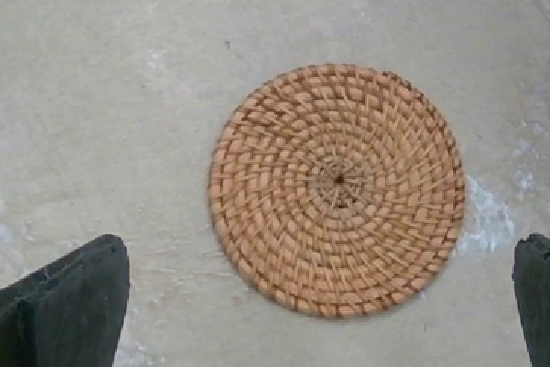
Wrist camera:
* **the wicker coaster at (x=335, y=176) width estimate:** 11 cm
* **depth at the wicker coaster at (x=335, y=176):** 28 cm
